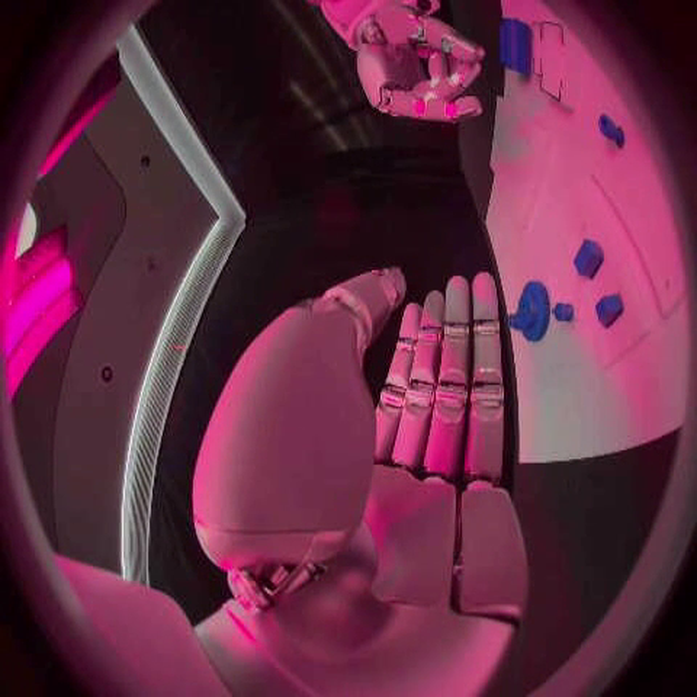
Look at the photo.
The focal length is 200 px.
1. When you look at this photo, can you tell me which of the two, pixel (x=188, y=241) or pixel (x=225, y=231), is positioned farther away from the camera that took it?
Pixel (x=225, y=231).
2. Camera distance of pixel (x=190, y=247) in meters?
Approximately 1.23 metres.
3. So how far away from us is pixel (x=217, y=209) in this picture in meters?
Approximately 1.35 metres.
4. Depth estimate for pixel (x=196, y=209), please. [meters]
Approximately 1.20 metres.
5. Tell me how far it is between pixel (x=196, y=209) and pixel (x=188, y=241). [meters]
Approximately 0.24 metres.
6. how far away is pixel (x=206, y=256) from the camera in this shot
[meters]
Approximately 1.34 metres.
